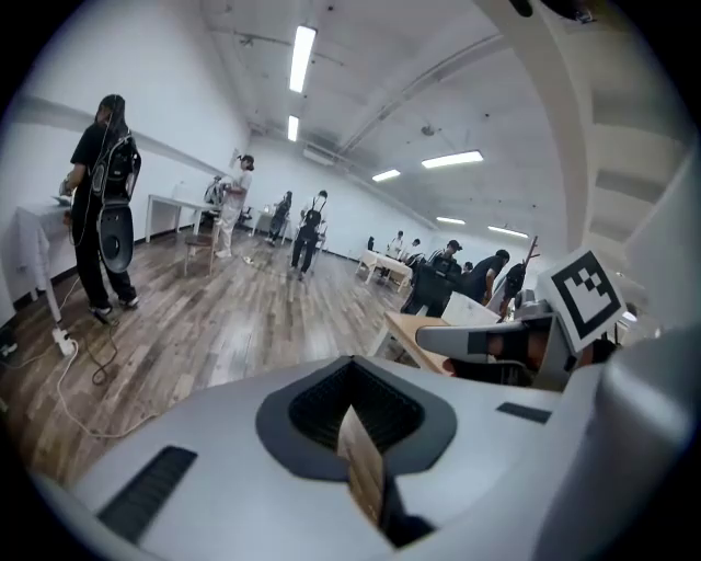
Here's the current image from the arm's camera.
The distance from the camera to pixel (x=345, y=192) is 16.7 ft.
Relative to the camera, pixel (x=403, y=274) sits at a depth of 14.4 ft.
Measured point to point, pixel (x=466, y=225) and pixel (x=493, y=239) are 3.7 ft apart.
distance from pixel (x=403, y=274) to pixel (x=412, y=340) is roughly 12.9 ft
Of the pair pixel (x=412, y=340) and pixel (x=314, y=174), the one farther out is pixel (x=314, y=174).
